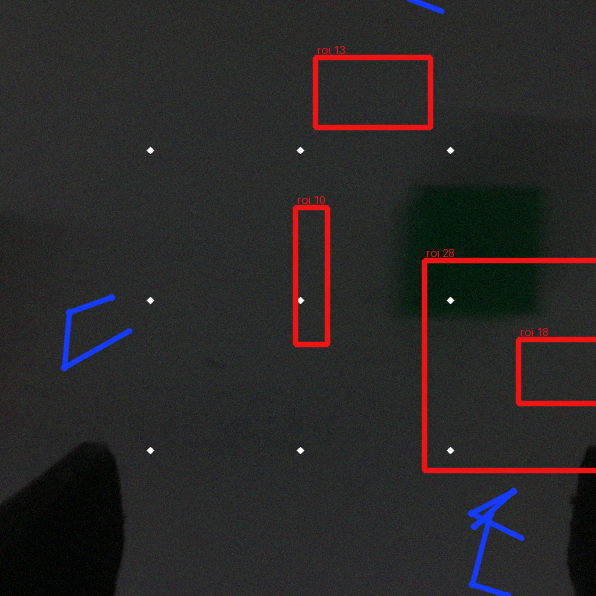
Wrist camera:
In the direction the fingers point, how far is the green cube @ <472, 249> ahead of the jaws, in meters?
0.18 m

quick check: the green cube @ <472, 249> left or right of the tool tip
right

